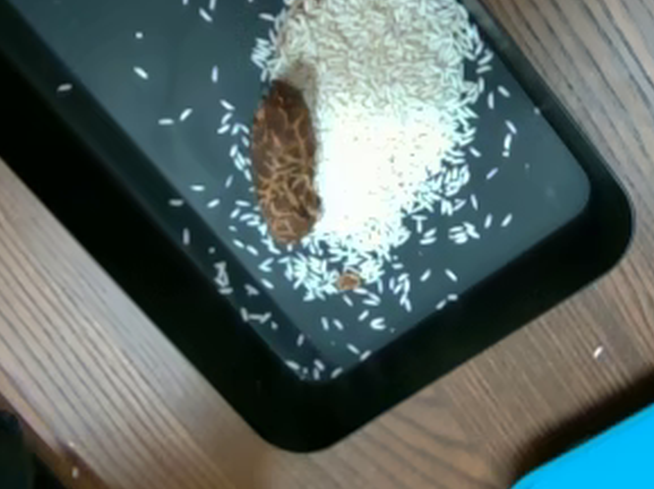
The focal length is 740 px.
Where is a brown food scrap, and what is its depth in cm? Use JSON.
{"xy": [281, 134], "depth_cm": 29.1}
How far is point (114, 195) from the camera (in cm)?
32.7
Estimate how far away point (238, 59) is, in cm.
30.3
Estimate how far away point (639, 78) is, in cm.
29.2
